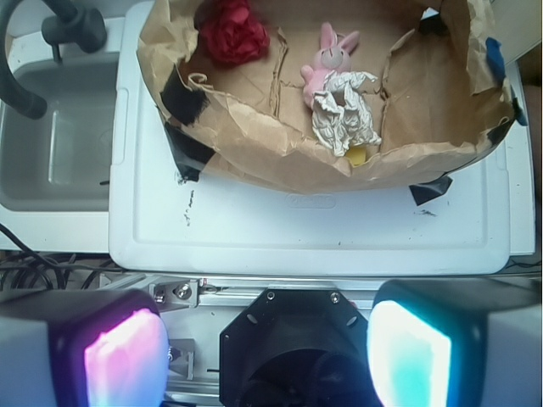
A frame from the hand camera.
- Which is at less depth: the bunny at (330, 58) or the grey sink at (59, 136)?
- The bunny.
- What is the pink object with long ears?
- a toy bunny
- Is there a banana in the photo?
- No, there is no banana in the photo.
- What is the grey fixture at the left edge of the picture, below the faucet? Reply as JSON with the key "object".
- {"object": "sink"}
